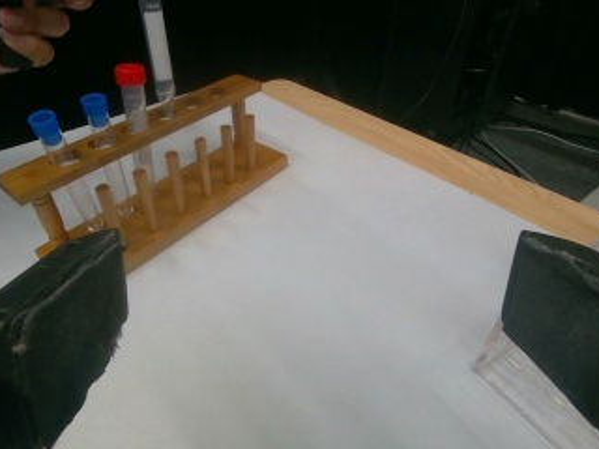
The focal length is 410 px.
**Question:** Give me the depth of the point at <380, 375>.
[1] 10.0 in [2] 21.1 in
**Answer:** 1

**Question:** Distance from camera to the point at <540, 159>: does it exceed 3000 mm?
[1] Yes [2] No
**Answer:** 2

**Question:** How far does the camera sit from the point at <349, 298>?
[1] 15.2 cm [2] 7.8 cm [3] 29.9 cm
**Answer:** 3

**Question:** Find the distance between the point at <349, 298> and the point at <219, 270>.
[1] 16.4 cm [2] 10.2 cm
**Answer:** 2

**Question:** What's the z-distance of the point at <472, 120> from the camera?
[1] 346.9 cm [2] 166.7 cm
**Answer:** 2

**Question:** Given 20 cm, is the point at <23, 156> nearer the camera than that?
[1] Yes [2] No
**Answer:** 2

